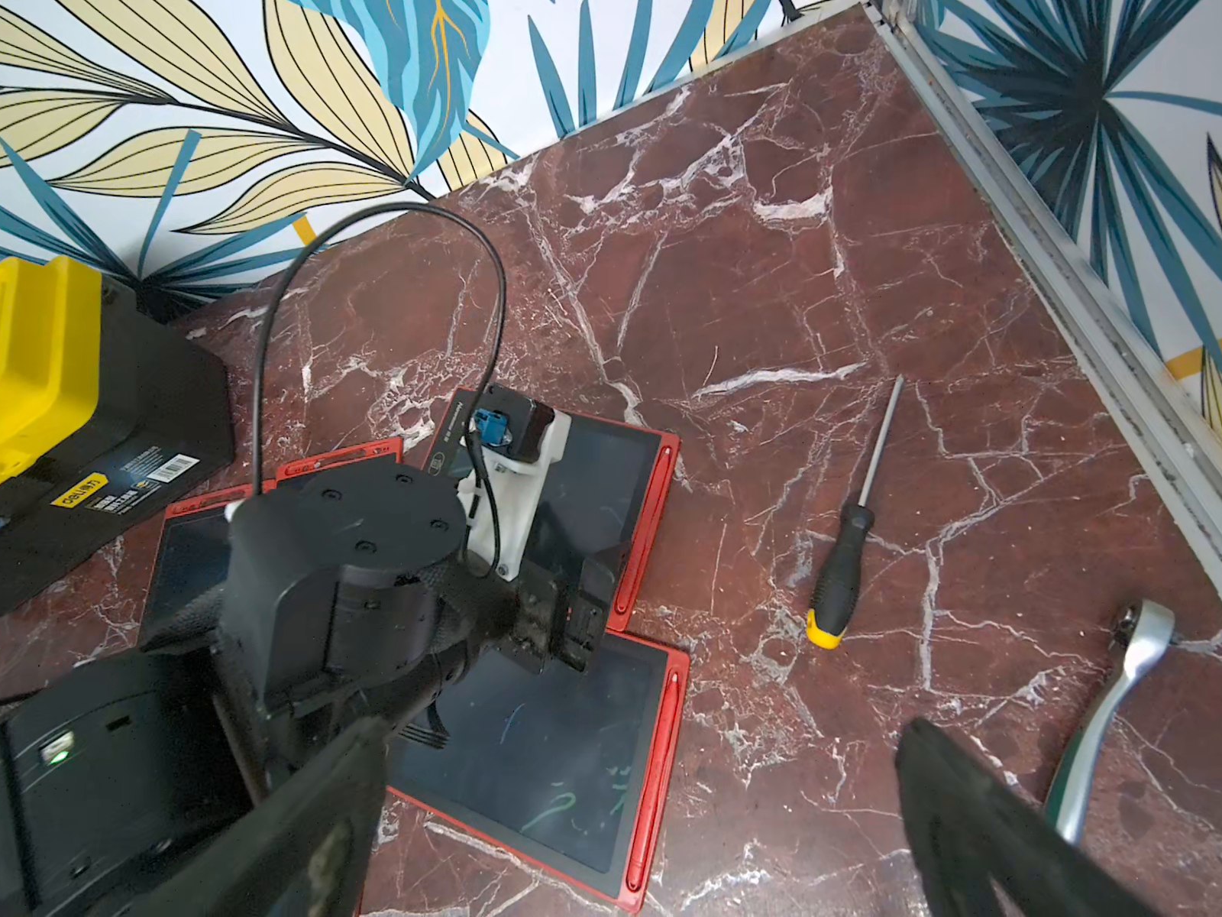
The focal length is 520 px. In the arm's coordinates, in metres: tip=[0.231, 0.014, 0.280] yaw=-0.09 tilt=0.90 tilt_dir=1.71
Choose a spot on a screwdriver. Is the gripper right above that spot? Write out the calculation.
Screwdriver: at (840, 578)
Going straight down, the gripper lands at: (753, 704)
Error right in the image ~ 0.061 m
Error up in the image ~ 0.069 m
Image right, in the arm's axes = (cos(yaw), sin(yaw)) = (cos(-0.09), sin(-0.09)) = (0.996, -0.090)
Image up, in the arm's axes = (-sin(yaw), cos(yaw)) = (0.090, 0.996)
Move = error right * image right + error up * image up = 0.061 * (0.996, -0.090) + 0.069 * (0.090, 0.996) = (0.067, 0.063) m
New position = tip + move = (0.231, 0.014) + (0.067, 0.063) = (0.298, 0.077) m
Distance to move = sqrt(0.067**2 + 0.063**2) = 0.092 m
Lined up (within 0.02 m)? 0.092 >= 0.02, so no
